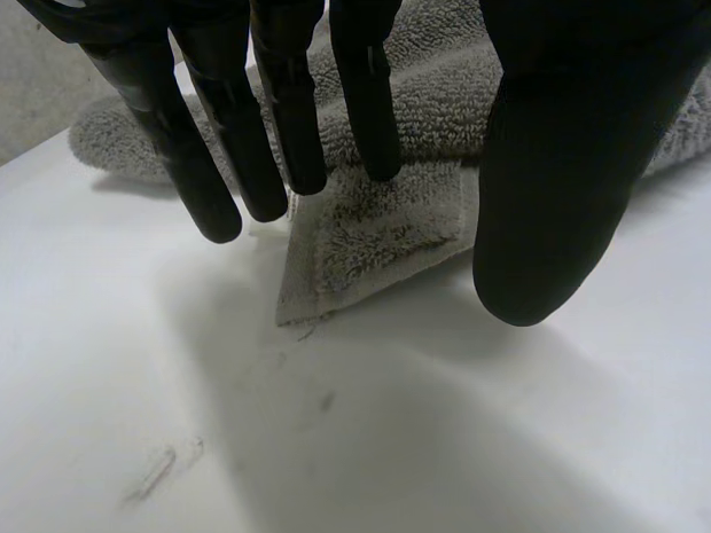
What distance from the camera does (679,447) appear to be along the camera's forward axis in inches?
4.13

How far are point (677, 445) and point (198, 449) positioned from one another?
0.126m

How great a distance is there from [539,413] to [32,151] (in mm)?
623

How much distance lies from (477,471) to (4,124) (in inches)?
25.29

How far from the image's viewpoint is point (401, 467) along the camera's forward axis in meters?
0.112

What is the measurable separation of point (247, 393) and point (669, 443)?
114 millimetres

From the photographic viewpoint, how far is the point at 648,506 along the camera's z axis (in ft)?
0.320

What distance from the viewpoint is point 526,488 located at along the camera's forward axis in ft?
0.339

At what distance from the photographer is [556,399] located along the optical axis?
0.385 feet

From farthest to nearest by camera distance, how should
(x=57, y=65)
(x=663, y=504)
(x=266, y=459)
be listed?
(x=57, y=65)
(x=266, y=459)
(x=663, y=504)

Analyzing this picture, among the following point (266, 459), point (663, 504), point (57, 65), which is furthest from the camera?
point (57, 65)

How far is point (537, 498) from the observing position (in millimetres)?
102

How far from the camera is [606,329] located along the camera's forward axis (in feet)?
0.427

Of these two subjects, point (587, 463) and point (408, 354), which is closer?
point (587, 463)

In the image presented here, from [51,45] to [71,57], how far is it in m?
0.022

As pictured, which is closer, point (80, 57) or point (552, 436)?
point (552, 436)

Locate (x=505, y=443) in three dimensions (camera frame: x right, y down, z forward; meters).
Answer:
(0.038, 0.044, 0.112)

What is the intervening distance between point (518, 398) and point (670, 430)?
0.036 meters

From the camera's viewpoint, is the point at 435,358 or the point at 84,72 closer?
the point at 435,358

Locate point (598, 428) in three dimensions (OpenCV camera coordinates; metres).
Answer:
(0.061, 0.041, 0.111)

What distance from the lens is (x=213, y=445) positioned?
0.130 metres

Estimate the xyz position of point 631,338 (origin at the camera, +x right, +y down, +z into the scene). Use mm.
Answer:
(79, 21, 127)

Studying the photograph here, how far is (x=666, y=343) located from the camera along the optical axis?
4.88 inches
